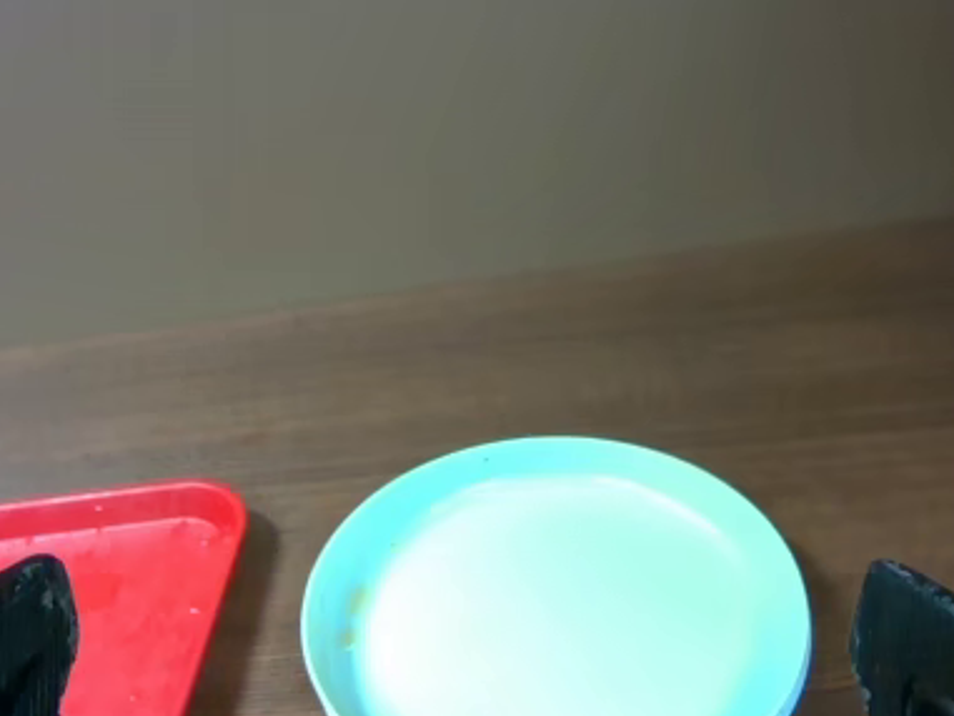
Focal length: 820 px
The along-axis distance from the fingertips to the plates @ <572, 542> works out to 203 mm.
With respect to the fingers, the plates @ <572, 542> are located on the right.
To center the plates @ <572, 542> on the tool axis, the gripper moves 45 mm right and 169 mm down.
